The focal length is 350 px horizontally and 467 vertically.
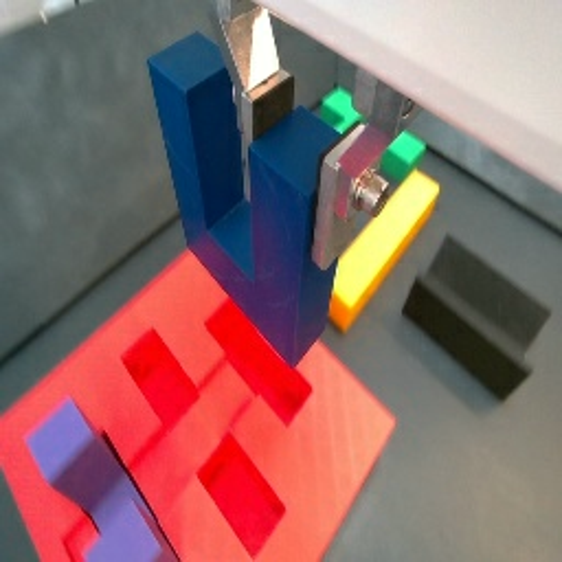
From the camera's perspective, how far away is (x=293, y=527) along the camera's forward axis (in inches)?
9.50

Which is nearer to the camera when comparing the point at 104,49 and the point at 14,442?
the point at 14,442

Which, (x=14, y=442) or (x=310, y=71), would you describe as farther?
(x=310, y=71)

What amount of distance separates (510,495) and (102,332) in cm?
38.3

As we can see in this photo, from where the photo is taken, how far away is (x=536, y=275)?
424 millimetres

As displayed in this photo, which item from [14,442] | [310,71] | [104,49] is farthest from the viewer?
[310,71]

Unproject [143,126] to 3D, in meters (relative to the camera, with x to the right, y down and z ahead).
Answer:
(-0.161, -0.146, 0.422)

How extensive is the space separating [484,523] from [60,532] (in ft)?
1.099

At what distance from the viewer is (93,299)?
39.3cm

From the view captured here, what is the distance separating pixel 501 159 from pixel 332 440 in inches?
16.50

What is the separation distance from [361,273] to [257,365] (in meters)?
0.134

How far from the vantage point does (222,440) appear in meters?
0.280

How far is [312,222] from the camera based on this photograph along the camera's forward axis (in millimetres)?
140

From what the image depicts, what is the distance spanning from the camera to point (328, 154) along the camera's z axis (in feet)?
0.387

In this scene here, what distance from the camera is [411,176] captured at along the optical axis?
45.0cm

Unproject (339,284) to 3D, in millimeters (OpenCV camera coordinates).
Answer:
(69, 1, 364)

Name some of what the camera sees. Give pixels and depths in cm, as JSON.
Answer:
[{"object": "red board", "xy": [332, 440], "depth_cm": 27.1}]

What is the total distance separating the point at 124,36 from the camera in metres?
0.407
